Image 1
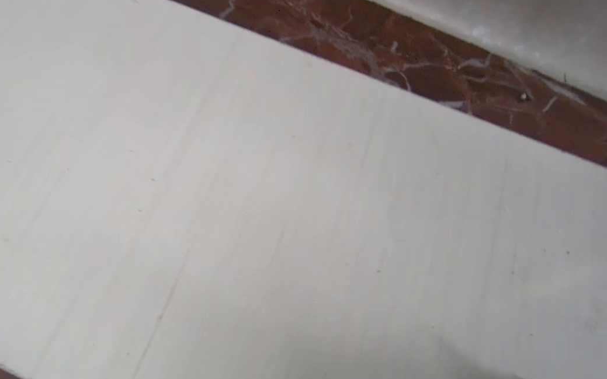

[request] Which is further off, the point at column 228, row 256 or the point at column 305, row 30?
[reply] point at column 305, row 30
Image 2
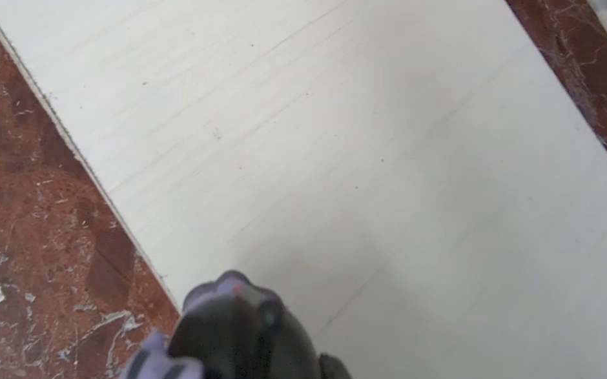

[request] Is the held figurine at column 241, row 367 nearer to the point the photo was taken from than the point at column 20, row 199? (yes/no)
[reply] yes
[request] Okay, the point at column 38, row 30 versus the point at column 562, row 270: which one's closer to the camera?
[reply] point at column 38, row 30
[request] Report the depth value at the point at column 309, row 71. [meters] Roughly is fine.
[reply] 0.17
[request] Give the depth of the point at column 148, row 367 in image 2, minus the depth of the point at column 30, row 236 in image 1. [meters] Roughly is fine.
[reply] -0.07
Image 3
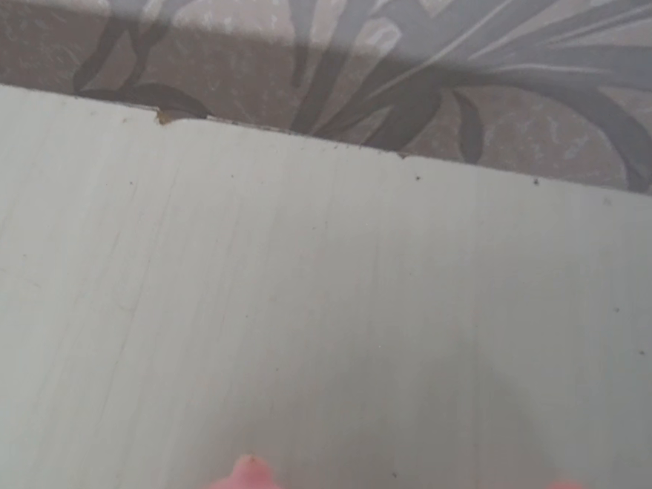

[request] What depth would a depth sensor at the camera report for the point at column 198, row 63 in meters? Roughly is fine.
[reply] 0.38
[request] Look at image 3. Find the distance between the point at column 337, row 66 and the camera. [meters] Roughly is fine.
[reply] 0.37
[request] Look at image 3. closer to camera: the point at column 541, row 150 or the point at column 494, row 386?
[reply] point at column 494, row 386
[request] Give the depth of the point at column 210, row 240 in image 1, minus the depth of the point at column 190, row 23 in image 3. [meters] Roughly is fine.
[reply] -0.18
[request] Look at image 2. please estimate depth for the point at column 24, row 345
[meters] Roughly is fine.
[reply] 0.18
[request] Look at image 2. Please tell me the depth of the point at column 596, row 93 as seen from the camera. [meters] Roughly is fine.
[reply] 0.34
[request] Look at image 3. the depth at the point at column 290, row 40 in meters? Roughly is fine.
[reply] 0.35
